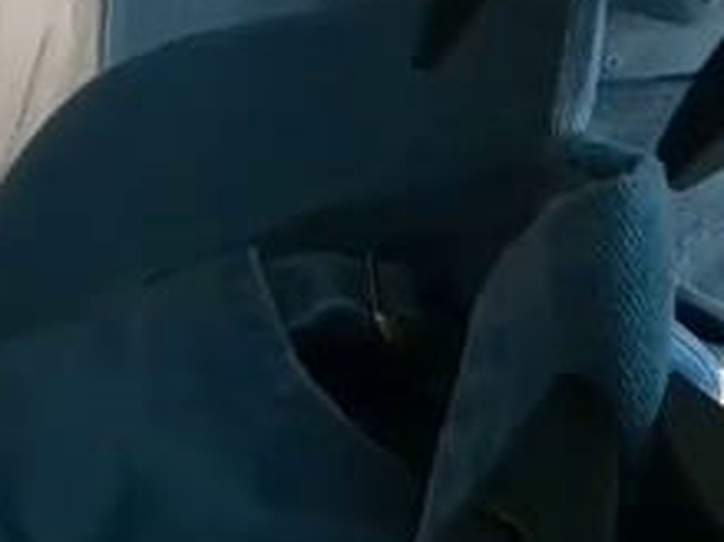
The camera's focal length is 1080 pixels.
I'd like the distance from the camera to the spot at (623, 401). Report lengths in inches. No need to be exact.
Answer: Maybe 4 in.
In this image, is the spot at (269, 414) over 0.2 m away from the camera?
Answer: nope
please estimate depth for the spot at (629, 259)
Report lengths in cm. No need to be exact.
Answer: Maybe 10 cm.
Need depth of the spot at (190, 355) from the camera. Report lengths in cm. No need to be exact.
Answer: 17 cm from the camera.
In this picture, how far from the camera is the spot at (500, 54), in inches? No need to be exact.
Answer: Maybe 6 in.
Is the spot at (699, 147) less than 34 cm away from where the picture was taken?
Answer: yep
